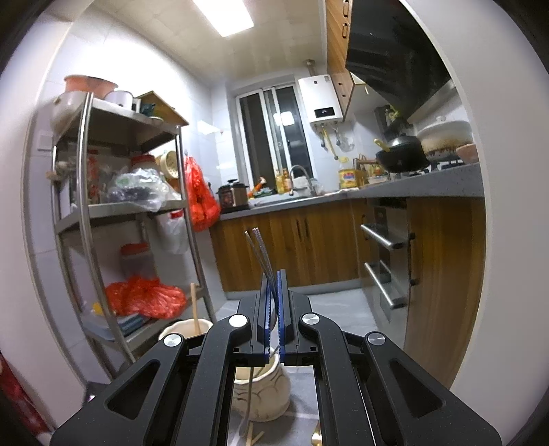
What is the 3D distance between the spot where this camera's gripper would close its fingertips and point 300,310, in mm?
40

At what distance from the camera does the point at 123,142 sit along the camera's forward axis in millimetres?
798

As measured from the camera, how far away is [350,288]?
1.601 meters

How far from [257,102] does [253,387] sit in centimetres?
264.7

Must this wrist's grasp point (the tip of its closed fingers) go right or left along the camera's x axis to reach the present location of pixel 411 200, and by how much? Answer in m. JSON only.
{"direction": "right", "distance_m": 0.342}

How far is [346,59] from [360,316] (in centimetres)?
169.2

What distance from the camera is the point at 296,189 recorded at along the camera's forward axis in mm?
2030

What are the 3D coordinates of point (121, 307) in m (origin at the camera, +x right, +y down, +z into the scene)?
(-0.549, 0.288, 0.567)

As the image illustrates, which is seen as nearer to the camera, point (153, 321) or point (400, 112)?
point (153, 321)

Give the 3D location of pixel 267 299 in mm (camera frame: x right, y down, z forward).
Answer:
(-4, 36, 102)

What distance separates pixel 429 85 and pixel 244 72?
2052 millimetres

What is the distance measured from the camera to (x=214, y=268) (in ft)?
5.821

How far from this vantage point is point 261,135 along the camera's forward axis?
2.269 m

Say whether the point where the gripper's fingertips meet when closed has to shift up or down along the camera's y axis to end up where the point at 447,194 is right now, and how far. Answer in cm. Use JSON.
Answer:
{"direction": "up", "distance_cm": 8.8}

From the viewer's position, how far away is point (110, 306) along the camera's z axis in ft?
1.487

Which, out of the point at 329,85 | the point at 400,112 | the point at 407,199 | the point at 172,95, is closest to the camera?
the point at 407,199

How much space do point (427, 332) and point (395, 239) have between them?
331mm

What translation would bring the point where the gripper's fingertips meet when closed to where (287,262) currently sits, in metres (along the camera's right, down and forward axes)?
(0.098, 0.247, 1.543)

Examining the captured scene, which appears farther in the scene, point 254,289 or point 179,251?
point 254,289

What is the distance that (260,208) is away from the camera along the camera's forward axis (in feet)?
5.410

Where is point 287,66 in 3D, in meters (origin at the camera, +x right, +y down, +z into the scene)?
(0.137, -1.872, 1.948)

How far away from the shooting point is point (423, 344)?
1.265 ft

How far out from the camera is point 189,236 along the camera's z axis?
3.099ft

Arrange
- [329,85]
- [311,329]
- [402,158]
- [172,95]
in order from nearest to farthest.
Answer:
1. [311,329]
2. [402,158]
3. [172,95]
4. [329,85]

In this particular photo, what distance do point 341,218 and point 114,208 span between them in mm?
1433

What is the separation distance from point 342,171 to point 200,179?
1.202 metres

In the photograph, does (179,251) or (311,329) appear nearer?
(311,329)
